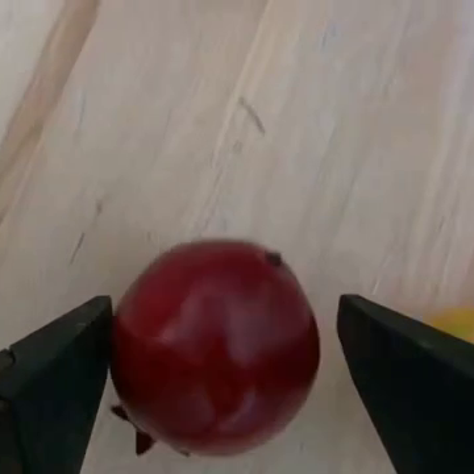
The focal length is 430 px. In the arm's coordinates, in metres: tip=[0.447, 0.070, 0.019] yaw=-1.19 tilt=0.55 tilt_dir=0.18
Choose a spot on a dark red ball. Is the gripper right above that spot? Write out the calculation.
Dark red ball: at (215, 345)
Where the gripper would land: (224, 310)
Gap right in the image ≈ -0.007 m
Gap up in the image ≈ -0.008 m
Image right, in the arm's axes = (cos(yaw), sin(yaw)) = (cos(-1.19), sin(-1.19)) = (0.372, -0.928)
Image up, in the arm's axes = (-sin(yaw), cos(yaw)) = (0.928, 0.372)
Move = gap right × image right + gap up × image up = -0.007 × (0.372, -0.928) + (-0.008) × (0.928, 0.372) = (-0.010, 0.004) m
Goal = tip + move = (0.447, 0.070) + (-0.010, 0.004) = (0.437, 0.074) m
Length of the move = √((-0.010)² + 0.004²) = 0.011 m
Lined up (within 0.02 m)? 0.011 < 0.02, so yes
